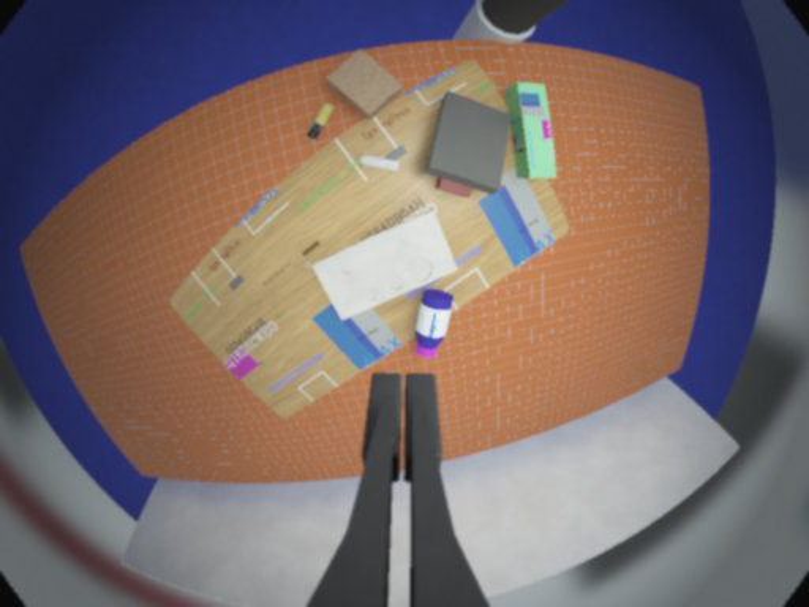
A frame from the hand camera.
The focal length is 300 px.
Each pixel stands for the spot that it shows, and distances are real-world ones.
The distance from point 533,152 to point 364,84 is 22.3 cm.
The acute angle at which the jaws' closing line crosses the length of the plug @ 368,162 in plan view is 11°.
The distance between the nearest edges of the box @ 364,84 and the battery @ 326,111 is 1.7 cm.
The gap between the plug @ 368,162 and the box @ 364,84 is 4.6 cm.
